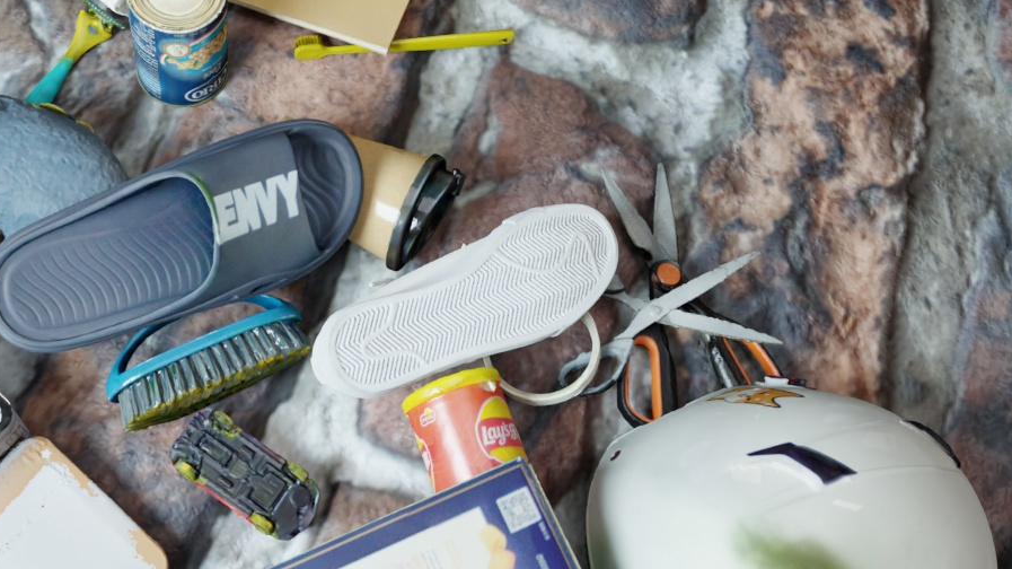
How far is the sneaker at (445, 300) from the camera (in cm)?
74.5
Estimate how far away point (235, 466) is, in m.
0.684
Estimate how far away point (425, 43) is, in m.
0.871
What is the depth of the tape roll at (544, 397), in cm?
75.8
